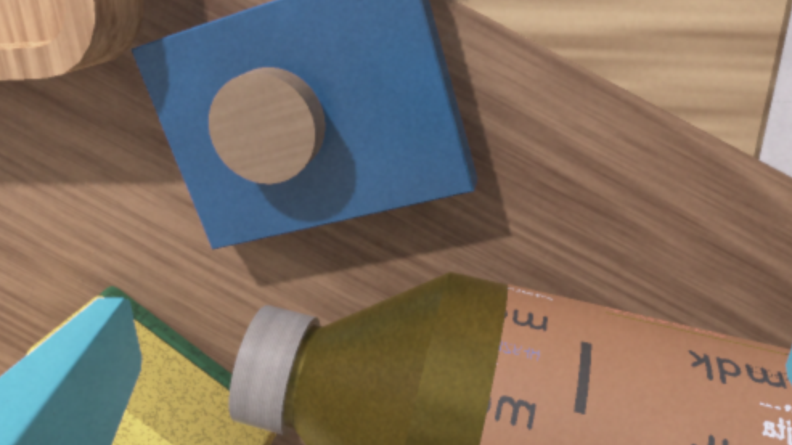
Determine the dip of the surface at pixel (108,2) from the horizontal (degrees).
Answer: about 90°
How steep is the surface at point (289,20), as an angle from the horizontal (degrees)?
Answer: about 0°
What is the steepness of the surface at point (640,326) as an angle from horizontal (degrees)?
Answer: about 83°
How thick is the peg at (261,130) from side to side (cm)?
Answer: about 2.7 cm
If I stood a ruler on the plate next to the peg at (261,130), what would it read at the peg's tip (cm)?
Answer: about 0.9 cm
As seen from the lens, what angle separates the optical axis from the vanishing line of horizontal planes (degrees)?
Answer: about 66°
